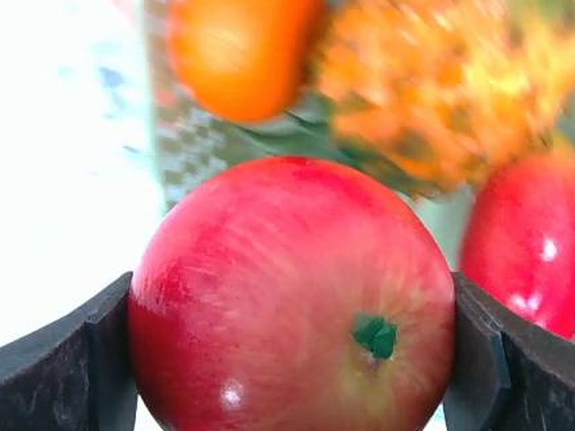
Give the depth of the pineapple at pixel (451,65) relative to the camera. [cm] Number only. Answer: 17.2
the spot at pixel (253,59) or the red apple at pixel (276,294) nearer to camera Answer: red apple at pixel (276,294)
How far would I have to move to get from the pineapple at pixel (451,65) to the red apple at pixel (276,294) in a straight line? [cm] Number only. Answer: 11.4
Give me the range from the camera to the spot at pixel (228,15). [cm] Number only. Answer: 20.8
